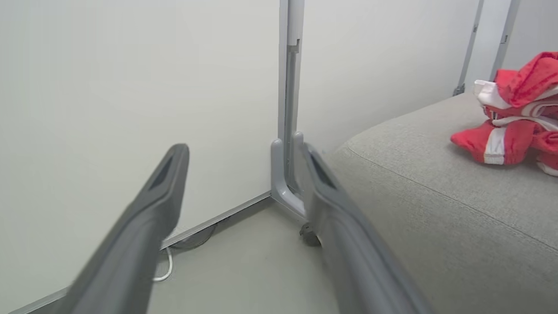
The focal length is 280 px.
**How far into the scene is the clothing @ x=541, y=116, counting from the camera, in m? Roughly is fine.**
~0.40 meters

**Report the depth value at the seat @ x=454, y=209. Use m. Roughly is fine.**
~0.41 meters

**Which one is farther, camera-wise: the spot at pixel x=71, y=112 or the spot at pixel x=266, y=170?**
the spot at pixel x=266, y=170

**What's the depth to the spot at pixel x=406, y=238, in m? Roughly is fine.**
~0.45 meters

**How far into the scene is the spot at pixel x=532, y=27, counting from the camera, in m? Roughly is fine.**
~1.16 meters

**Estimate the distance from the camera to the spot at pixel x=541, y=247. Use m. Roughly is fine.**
~0.34 meters

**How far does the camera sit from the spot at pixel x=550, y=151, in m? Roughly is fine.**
~0.38 meters

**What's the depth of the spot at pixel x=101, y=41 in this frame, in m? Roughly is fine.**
~0.42 meters

